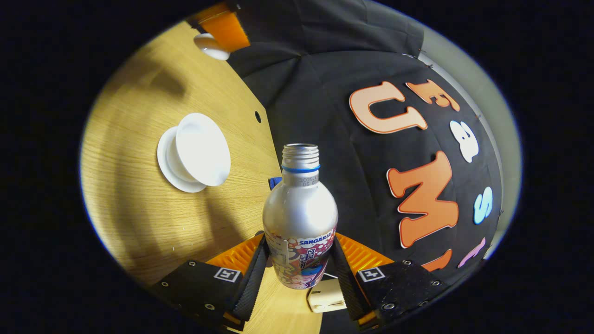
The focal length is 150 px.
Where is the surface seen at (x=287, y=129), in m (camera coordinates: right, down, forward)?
(-0.043, -0.189, 0.578)

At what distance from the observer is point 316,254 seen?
0.102 meters

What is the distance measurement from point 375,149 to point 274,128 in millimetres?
409

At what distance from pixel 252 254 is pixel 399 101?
735 mm

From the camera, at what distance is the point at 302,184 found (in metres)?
0.100

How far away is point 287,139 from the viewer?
0.572 metres

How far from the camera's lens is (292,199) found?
9.8 centimetres

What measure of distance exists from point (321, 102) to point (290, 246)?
0.600 meters

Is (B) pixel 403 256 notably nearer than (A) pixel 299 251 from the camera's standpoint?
No

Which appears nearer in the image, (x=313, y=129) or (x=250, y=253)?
(x=250, y=253)

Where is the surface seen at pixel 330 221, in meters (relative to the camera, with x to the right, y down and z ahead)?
(0.023, 0.042, 0.101)

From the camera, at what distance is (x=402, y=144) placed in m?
0.440

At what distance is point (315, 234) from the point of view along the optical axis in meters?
0.094

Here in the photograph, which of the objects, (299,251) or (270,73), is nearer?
(299,251)

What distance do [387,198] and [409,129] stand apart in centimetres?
31.8

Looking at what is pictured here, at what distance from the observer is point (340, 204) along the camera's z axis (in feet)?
1.601

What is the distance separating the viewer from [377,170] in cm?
45.8
